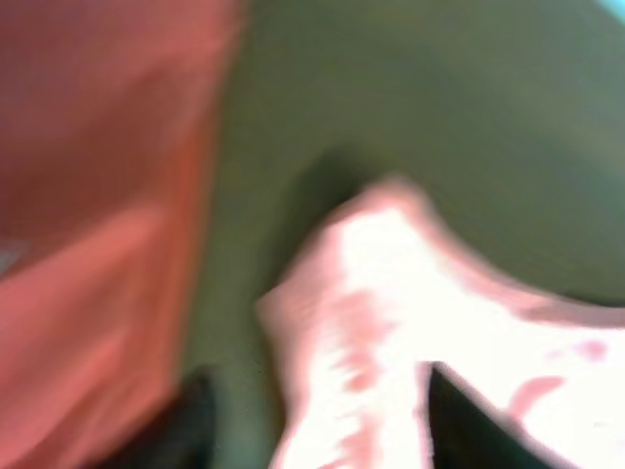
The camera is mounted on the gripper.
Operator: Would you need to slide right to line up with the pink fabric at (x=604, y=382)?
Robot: Yes
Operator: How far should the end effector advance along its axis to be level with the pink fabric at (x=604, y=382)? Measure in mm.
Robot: About 140 mm
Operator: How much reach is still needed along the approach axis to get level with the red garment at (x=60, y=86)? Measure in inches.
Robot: About 3.1 in
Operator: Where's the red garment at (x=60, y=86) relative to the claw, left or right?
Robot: Left
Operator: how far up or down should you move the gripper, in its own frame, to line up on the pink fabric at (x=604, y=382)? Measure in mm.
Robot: Down 140 mm
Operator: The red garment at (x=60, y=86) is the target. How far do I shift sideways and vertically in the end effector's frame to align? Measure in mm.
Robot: Left 89 mm, up 55 mm
